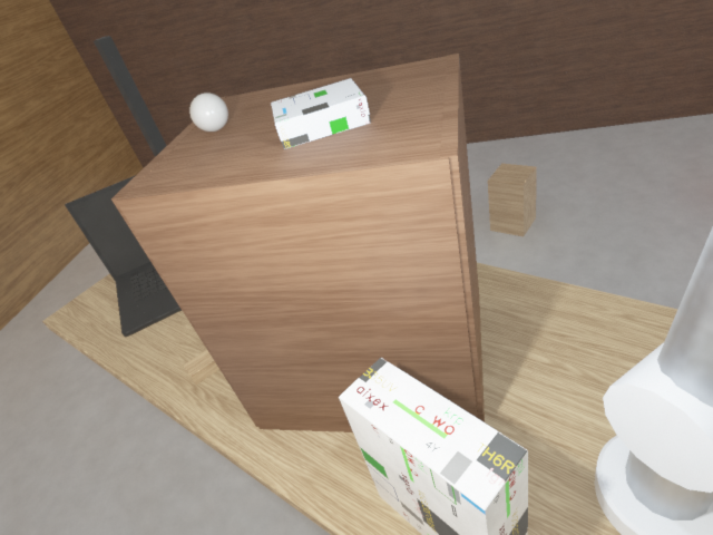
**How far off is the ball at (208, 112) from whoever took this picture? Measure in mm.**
From where the picture was taken, the ball at (208, 112) is about 525 millimeters away.

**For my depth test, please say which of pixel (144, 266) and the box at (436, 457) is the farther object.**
Of pixel (144, 266) and the box at (436, 457), the one with the larger depth is pixel (144, 266).

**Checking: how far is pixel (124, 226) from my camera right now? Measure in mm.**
The distance between the camera and pixel (124, 226) comes out to 1081 millimeters.

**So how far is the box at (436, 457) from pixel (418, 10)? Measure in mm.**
The segment joining the box at (436, 457) and pixel (418, 10) has a length of 2739 millimeters.

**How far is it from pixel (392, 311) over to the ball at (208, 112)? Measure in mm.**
The 3D distance between pixel (392, 311) and the ball at (208, 112) comes to 304 millimeters.

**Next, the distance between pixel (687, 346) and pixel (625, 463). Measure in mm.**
In the real scene, pixel (687, 346) and pixel (625, 463) are separated by 247 millimeters, point to point.

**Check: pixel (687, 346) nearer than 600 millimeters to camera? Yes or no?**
Yes

